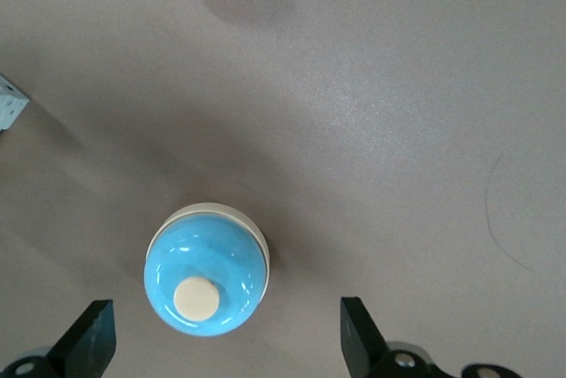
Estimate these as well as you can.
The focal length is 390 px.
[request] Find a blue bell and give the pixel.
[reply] 202,269
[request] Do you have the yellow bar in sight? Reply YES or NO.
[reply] NO
